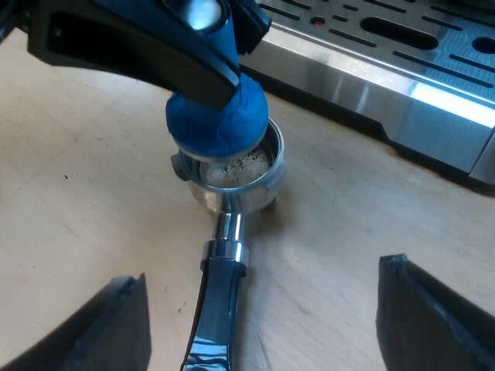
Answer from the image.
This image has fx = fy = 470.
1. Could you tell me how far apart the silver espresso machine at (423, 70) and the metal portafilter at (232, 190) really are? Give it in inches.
~6.1 in
